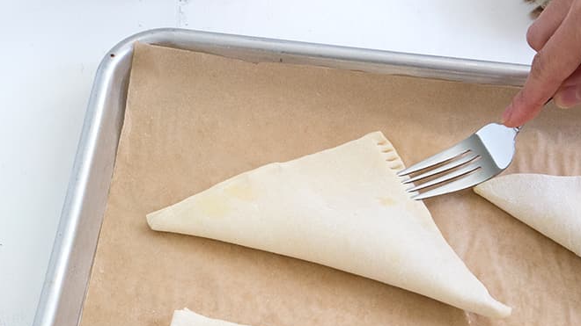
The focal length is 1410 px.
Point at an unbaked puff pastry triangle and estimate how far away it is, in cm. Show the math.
Pixel: (334, 220)
Edge pixels: (151, 213), (509, 308)
Size in the image = √((509 - 151)² + (308 - 213)²) = 370 px
Real size ≈ 16.3 cm
Distance from the camera = focal length × real size / size in the image = 1410 × 16.3 / 370 = 62.1 cm
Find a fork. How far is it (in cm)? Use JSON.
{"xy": [477, 152], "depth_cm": 63.8}
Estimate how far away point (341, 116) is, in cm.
65.2
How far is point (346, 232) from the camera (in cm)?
61.5
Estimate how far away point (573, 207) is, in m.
0.62
